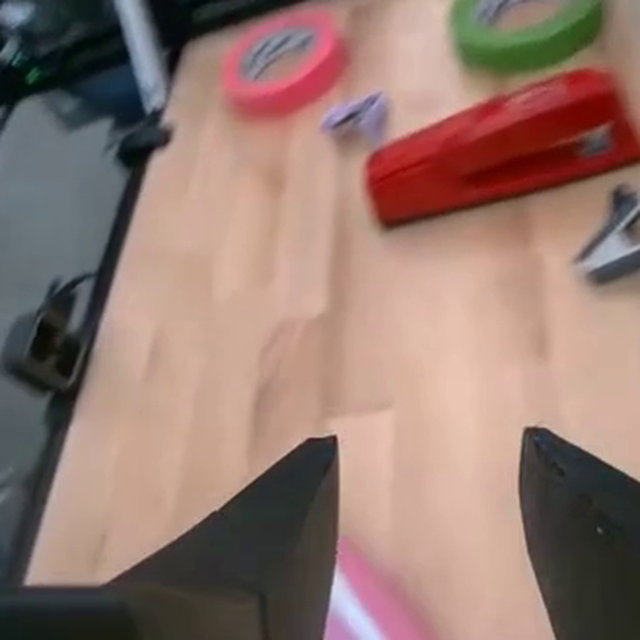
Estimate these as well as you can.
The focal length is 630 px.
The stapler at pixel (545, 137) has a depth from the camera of 15.2 inches.
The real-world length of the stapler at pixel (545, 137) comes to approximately 6.5 inches.
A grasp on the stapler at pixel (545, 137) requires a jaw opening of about 2.4 inches.
